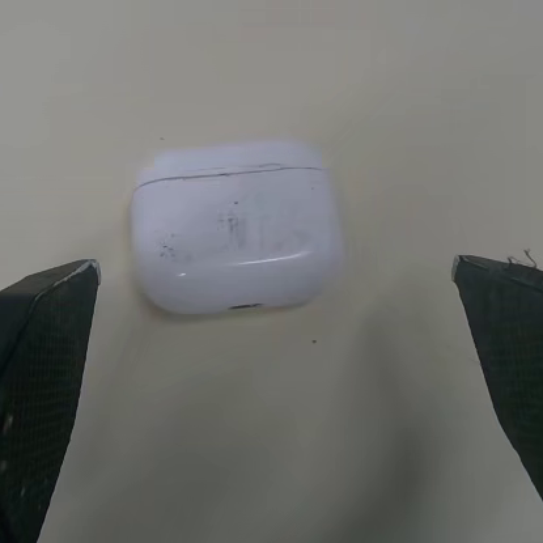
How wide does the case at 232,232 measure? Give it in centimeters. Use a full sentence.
From the image, the width of the case at 232,232 is estimated at 4.4 centimeters.

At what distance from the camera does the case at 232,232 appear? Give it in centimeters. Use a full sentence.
In this image, the depth of the case at 232,232 is roughly 10.6 centimeters.

